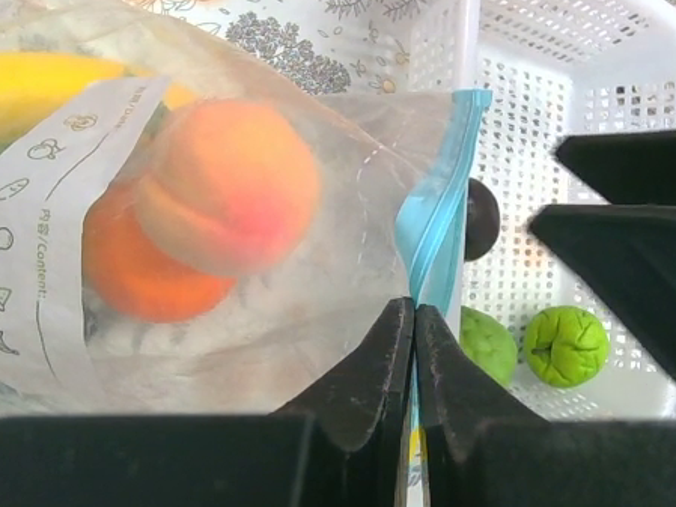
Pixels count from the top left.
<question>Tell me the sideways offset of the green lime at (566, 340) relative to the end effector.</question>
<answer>right 11.8cm</answer>
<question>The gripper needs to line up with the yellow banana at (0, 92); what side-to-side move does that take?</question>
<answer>left 16.6cm</answer>
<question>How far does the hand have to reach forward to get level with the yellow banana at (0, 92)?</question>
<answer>11.2cm</answer>
